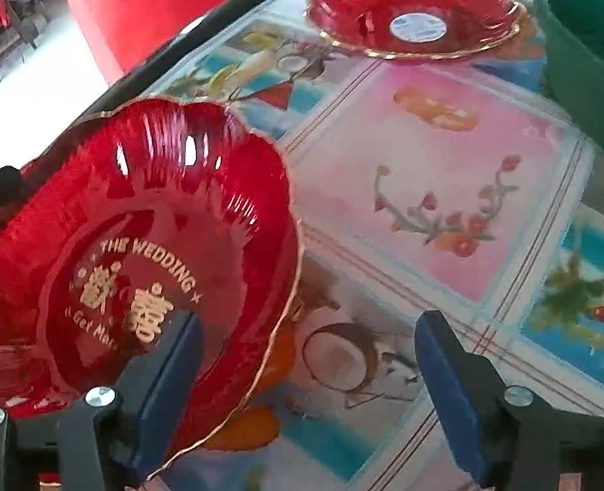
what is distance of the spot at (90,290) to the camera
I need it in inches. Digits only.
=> 7.6
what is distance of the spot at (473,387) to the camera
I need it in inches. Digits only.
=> 3.1
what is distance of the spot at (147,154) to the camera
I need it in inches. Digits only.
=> 8.1
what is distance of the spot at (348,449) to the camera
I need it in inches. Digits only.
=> 6.2
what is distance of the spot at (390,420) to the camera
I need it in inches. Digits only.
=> 6.3
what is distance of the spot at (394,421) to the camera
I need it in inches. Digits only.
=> 6.3
